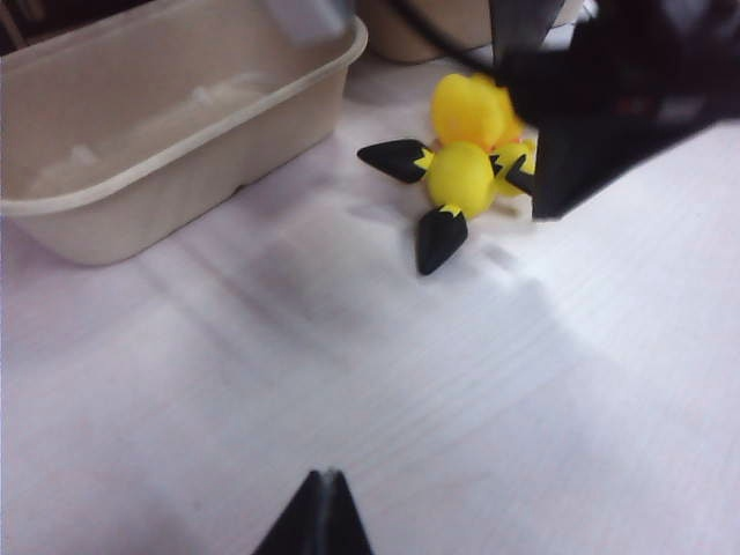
Point (637, 295) has a depth from the camera of 20cm.
Comparing point (464, 430) with point (57, 163), the nearer to the camera is point (464, 430).
The depth of point (348, 184) exceeds that of point (110, 431) by 8cm.
From the viewpoint of this photo, point (171, 346) is 19cm away.
Point (171, 346) lies at a distance from point (348, 184) of about 11cm.
